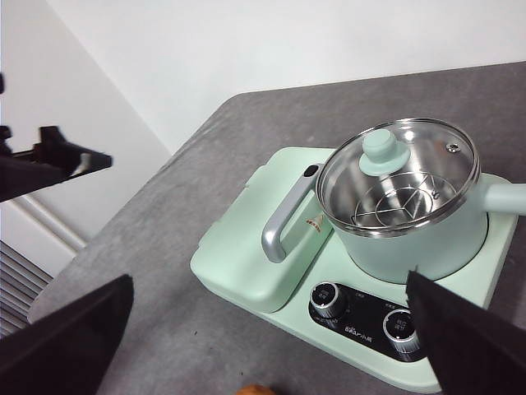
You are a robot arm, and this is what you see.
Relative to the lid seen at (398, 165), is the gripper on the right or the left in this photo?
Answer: left
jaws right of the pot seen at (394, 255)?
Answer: no
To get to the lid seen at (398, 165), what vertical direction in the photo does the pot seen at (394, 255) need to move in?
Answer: up
